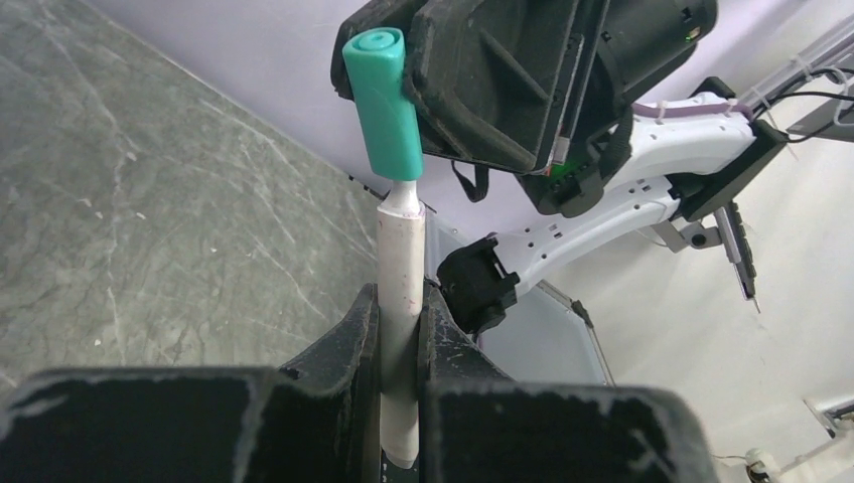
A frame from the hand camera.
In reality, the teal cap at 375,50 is 1 cm wide.
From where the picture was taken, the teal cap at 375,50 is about 8 cm away.
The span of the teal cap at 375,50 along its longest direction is 3 cm.
